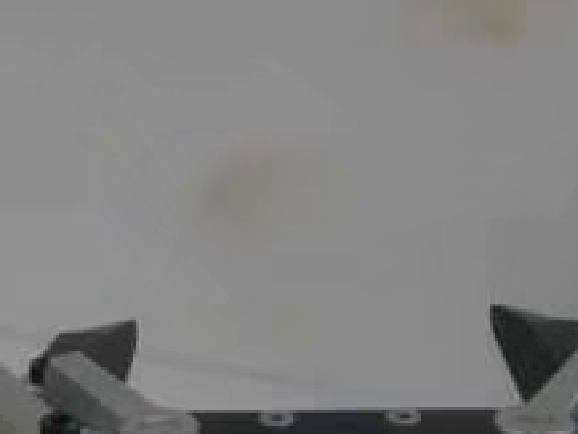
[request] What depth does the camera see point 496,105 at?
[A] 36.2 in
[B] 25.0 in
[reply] [B] 25.0 in
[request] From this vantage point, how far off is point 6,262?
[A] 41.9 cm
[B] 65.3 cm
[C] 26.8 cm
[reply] [B] 65.3 cm
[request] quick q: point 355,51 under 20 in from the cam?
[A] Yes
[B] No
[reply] [B] No
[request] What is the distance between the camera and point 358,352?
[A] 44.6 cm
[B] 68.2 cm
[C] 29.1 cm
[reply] [B] 68.2 cm
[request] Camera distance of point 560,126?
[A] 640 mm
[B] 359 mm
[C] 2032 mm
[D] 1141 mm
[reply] [A] 640 mm
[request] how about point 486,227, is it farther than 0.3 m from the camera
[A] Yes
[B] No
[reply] [A] Yes
